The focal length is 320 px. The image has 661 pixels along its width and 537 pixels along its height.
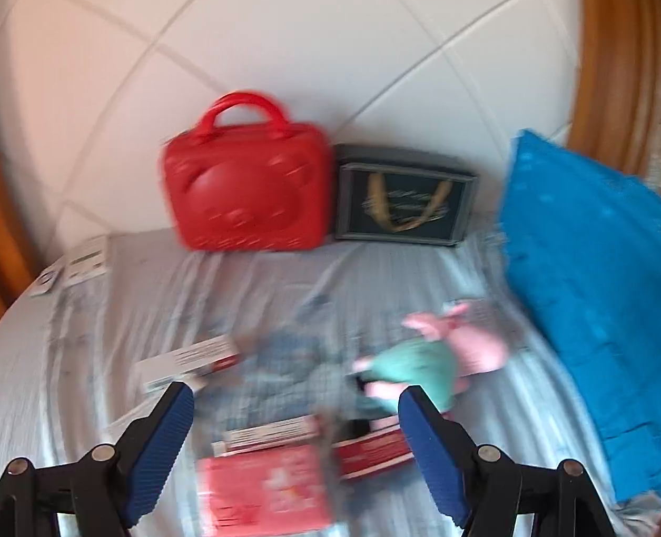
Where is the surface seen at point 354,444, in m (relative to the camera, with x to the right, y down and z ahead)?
(0.030, 0.186, 0.308)

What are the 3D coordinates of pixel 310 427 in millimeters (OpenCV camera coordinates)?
(-19, 177, 330)

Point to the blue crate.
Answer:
(611, 315)

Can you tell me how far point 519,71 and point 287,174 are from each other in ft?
2.24

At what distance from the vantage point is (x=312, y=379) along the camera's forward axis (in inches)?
15.77

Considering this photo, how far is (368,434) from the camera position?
31.6 cm

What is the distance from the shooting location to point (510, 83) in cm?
63.2

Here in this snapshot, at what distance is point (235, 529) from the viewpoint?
0.662 feet

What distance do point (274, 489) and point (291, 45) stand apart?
2.287 feet

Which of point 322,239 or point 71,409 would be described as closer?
point 71,409

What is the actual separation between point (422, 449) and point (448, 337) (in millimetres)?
315

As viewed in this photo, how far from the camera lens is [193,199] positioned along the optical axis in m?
0.50

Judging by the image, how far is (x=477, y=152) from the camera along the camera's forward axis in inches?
29.09

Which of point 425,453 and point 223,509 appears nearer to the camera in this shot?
point 425,453

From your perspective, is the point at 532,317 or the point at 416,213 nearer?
the point at 532,317

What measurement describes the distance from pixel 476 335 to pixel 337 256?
1.031ft

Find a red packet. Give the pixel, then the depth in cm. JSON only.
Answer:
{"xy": [266, 491], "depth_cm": 23.4}

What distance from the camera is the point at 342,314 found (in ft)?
1.64

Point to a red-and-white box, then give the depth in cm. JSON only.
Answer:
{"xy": [374, 451], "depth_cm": 30.2}

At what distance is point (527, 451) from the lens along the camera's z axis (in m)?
0.31
